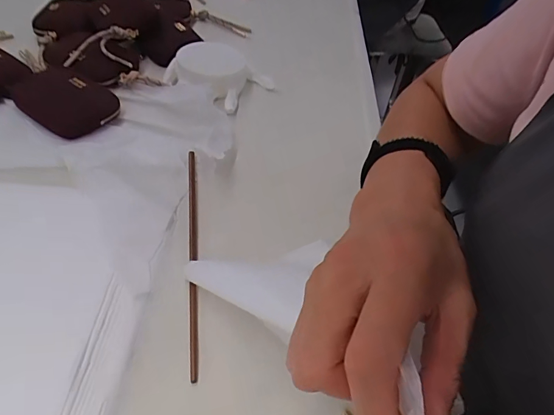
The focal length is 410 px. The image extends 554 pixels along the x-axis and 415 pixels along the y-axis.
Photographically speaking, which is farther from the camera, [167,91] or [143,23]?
[143,23]

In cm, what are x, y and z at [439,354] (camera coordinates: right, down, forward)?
(7.3, 6.6, 18.5)

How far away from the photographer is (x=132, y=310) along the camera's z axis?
0.33 metres

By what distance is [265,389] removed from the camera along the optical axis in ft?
0.92

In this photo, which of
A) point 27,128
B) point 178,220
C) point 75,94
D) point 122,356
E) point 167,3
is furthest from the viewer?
point 167,3

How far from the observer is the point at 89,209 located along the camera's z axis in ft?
1.30

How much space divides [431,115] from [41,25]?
59.1 centimetres

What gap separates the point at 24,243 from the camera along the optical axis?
1.358 feet

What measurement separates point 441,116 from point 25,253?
0.42 metres

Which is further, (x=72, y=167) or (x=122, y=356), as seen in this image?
(x=72, y=167)

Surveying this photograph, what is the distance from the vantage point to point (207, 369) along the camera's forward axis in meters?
0.29

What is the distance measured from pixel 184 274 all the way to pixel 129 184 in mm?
118

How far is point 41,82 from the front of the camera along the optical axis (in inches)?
20.02

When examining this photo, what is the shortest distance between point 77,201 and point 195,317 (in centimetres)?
17.4

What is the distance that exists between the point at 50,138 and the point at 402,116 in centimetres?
36.7

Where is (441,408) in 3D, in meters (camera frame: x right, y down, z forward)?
(0.070, 0.086, 0.176)

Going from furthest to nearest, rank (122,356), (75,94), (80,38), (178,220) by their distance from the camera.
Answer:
(80,38) > (75,94) > (178,220) > (122,356)

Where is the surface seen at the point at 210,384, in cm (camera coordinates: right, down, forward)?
(-4.6, 12.4, 28.9)

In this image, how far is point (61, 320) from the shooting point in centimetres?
45.9

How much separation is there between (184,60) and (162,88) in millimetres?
79

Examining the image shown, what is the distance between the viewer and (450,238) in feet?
0.68

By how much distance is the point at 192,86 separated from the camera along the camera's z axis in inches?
19.75

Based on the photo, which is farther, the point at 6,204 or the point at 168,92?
the point at 168,92
